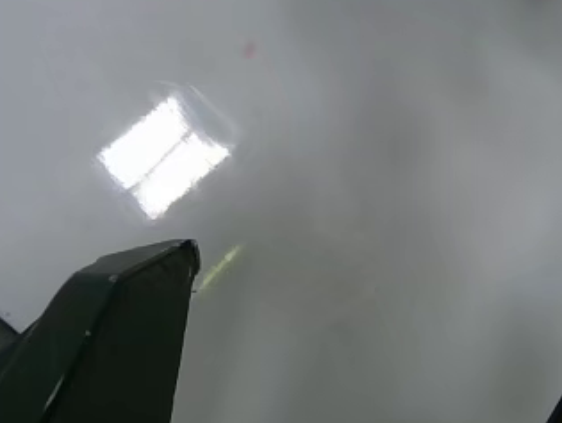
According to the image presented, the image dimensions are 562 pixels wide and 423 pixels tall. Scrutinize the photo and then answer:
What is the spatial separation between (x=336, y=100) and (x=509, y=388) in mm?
81

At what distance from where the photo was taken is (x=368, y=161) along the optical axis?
0.17 meters

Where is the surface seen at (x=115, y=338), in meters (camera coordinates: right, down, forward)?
(-0.017, 0.013, 0.076)

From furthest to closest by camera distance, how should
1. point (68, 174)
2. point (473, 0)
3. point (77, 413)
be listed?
1. point (473, 0)
2. point (68, 174)
3. point (77, 413)

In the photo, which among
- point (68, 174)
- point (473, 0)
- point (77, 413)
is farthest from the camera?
point (473, 0)

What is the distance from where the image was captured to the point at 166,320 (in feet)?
0.31

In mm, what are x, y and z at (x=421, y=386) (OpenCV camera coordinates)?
(32, 40, 158)

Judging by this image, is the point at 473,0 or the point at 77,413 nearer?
the point at 77,413

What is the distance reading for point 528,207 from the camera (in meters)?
0.18

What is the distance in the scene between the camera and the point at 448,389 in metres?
0.16

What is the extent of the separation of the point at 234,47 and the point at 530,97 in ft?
0.27

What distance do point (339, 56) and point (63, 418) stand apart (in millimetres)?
126

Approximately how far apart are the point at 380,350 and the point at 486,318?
0.03 metres

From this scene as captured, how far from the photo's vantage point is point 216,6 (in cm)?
16.7

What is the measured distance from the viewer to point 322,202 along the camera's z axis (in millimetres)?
162

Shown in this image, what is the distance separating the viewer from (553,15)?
0.20 metres

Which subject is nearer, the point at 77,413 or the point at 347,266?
the point at 77,413

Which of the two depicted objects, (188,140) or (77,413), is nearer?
(77,413)

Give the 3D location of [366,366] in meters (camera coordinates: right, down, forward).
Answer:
(0.019, 0.034, 0.155)

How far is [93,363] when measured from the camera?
71mm

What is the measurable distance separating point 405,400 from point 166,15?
102mm

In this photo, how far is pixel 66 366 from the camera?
0.07 metres

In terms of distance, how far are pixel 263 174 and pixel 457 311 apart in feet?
0.18
